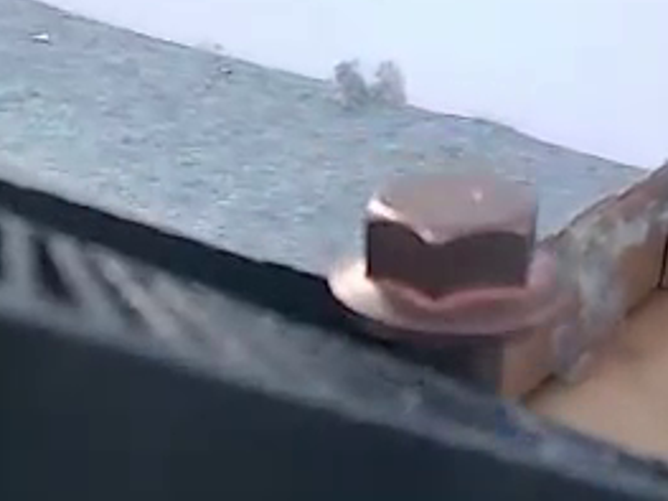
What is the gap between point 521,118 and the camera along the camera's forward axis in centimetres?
50.6

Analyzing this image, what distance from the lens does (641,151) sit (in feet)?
1.564

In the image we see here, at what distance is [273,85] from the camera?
0.571 meters

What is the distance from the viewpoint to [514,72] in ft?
1.642

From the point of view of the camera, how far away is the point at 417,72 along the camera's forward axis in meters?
0.531

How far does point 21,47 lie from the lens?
0.625 metres

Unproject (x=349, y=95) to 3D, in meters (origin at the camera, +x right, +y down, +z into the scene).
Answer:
(0.008, -0.074, 0.555)

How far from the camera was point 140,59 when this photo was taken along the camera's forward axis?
1.991 ft

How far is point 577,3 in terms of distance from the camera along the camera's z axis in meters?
0.470

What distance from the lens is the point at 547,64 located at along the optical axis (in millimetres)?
489
